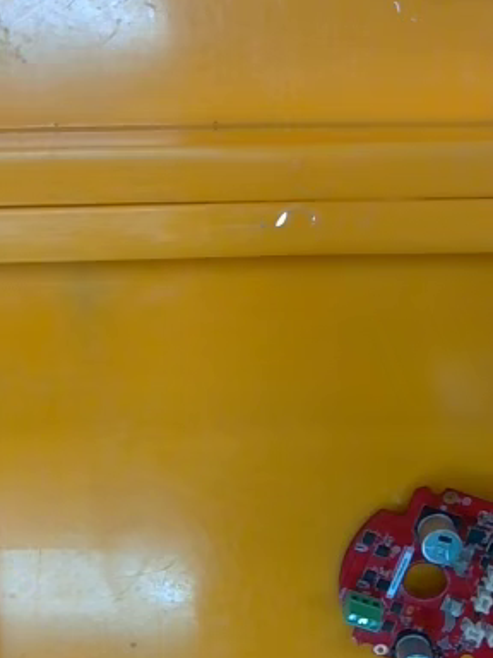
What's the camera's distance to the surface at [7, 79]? approx. 0.238 m
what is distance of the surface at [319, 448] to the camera approx. 0.282 m
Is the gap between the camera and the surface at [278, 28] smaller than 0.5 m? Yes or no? yes
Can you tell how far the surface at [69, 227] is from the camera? approx. 0.189 m
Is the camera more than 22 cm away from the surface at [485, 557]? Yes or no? yes
